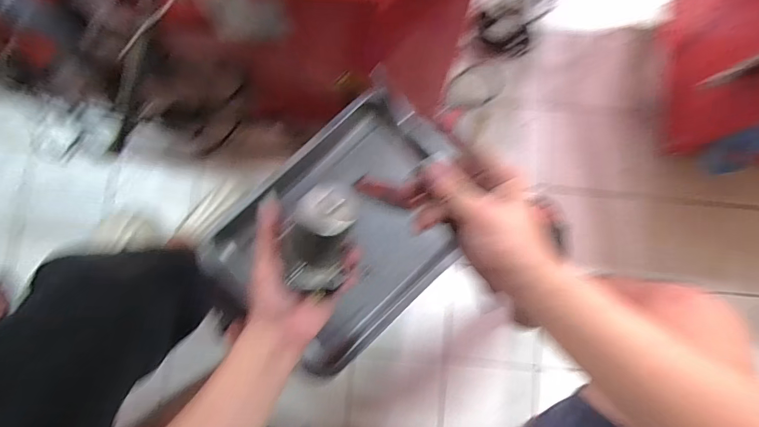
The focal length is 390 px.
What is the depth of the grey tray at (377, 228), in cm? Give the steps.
Edge pixels: (222, 327), (431, 124)
Actual size ≈ 45.8 cm
Size in pixels = √((431 - 222)² + (327 - 124)²) = 291 px
Distance = focal length · actual size / size in pixels = 390 · 45.8 / 291 = 61.4 cm
